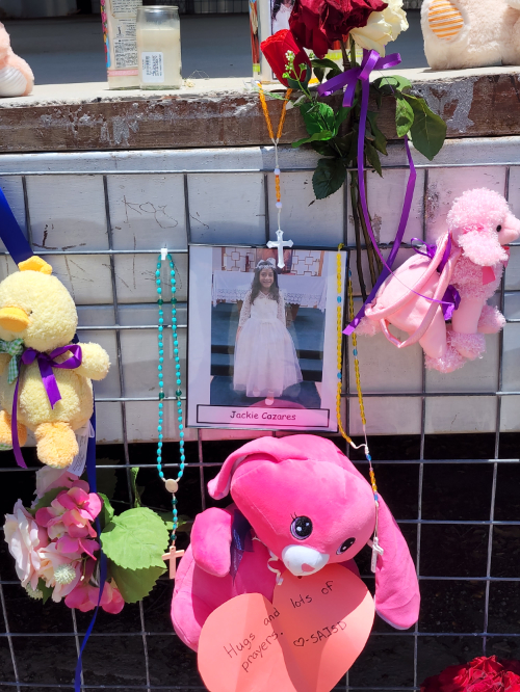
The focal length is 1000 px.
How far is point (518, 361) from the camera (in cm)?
142.1
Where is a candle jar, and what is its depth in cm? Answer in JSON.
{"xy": [159, 47], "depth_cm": 135.4}
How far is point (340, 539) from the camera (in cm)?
128.2
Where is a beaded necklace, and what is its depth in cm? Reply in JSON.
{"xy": [161, 405], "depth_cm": 141.5}
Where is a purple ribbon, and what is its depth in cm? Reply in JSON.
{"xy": [407, 208], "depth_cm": 132.1}
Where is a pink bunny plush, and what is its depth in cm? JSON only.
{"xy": [288, 531], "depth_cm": 127.5}
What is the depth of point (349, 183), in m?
1.34
